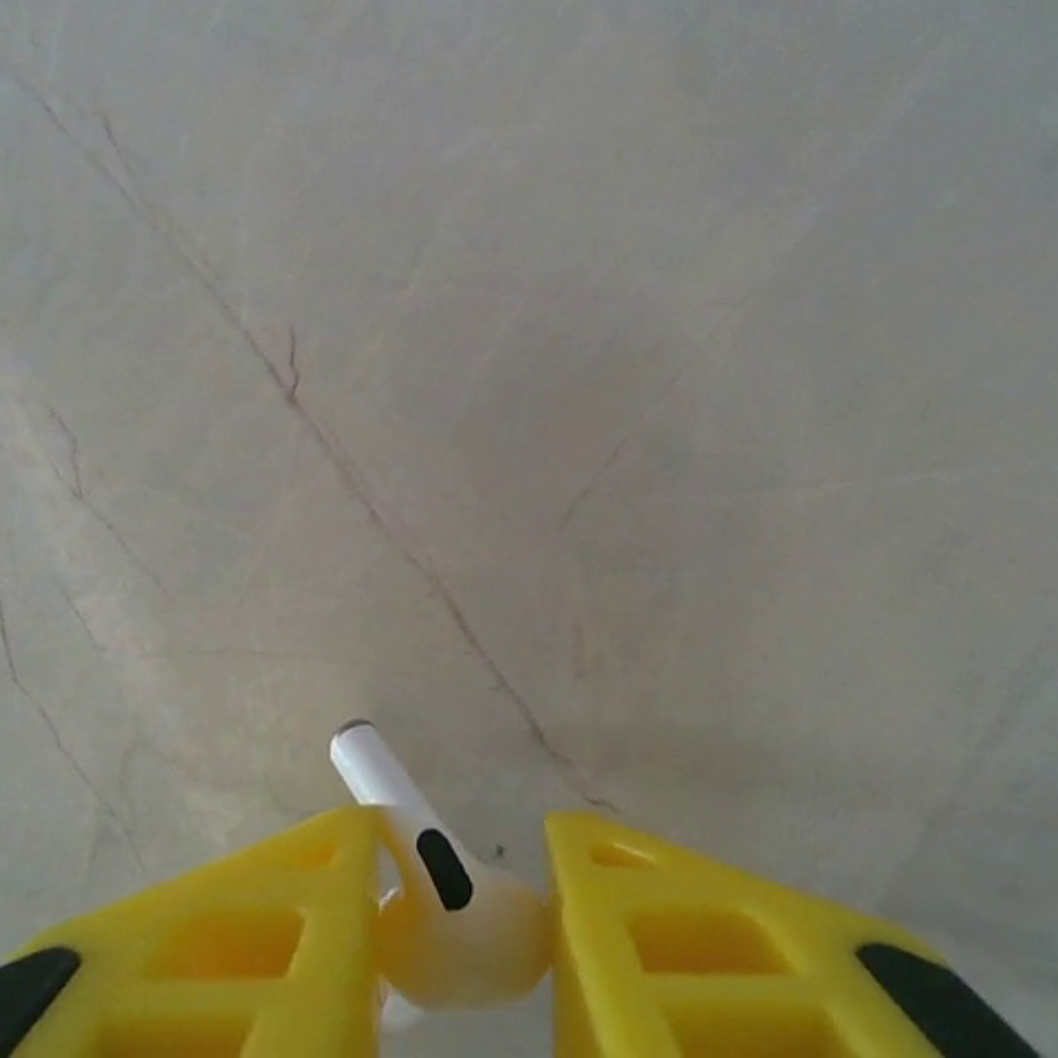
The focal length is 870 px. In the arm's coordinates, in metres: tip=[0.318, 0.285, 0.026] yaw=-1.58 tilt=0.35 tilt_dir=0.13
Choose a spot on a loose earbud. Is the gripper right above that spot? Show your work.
Loose earbud: at (457, 933)
Spot straight below the gripper: (464, 858)
Offset right in the image ≈ 0.000 m
Offset up in the image ≈ -0.005 m
Image right, in the arm's axes = (cos(yaw), sin(yaw)) = (cos(-1.58), sin(-1.58)) = (-0.009, -1.000)
Image up, in the arm's axes = (-sin(yaw), cos(yaw)) = (1.000, -0.009)
Move = offset right * image right + offset up * image up = 0.000 * (-0.009, -1.000) + (-0.005) * (1.000, -0.009) = (-0.005, 0.000) m
Goal = tip + move = (0.318, 0.285) + (-0.005, 0.000) = (0.313, 0.285) m
Distance to move = sqrt((-0.005)^2 + 0.000^2) = 0.005 m
Lined up (within 0.02 m)? 0.005 < 0.02, so yes
